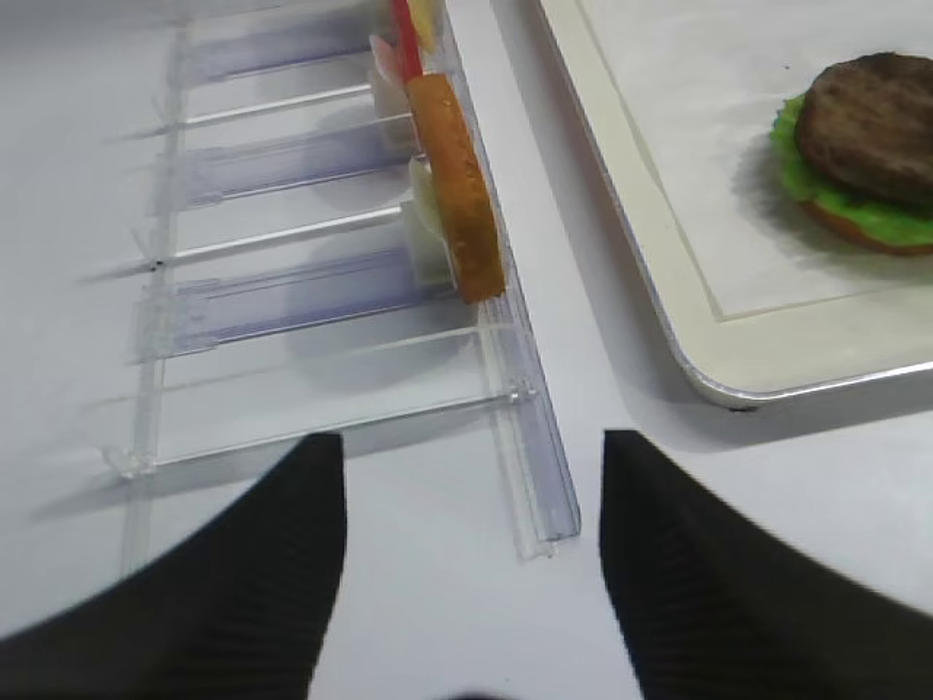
range to the red strip at (x=410, y=57) from gripper tips:
31.0 cm
